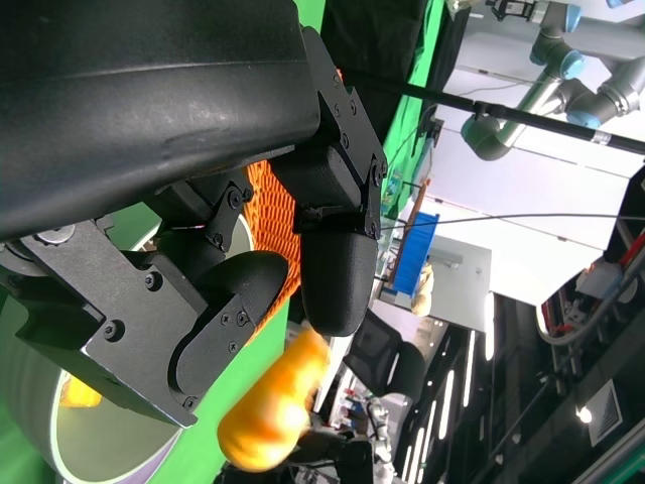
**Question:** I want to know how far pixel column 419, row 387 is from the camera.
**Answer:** Roughly 2.092 m.

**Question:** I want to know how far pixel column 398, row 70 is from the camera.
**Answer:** Roughly 0.834 m.

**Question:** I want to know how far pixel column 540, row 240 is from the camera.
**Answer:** Roughly 2.170 m.

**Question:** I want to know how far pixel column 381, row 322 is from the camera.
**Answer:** Roughly 2.348 m.

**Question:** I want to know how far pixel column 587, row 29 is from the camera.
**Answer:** Roughly 1.366 m.

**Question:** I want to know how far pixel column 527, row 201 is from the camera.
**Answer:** Roughly 2.098 m.

